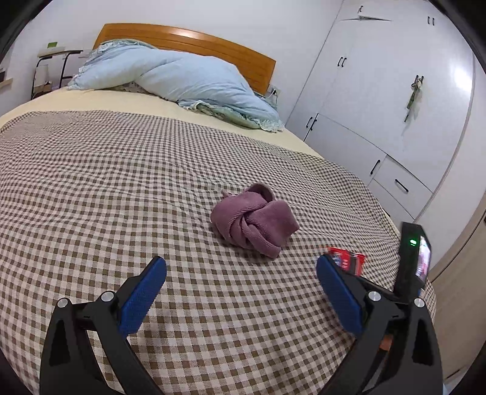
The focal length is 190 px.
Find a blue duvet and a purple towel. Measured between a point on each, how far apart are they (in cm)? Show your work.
Blue duvet: at (208, 84), depth ≈ 74.0 cm
Purple towel: at (250, 220), depth ≈ 21.6 cm
Offset across the image ≈ 60.9 cm
Depth offset = 74.0 − 21.6 = 52.4 cm
Distance = √(offset across the image² + depth offset²) = √(60.9² + 52.4²) = 80.3 cm
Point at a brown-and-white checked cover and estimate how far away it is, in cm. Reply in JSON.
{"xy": [100, 192], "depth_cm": 20.3}
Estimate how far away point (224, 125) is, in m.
0.730
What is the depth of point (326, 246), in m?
0.307
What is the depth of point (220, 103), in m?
0.782
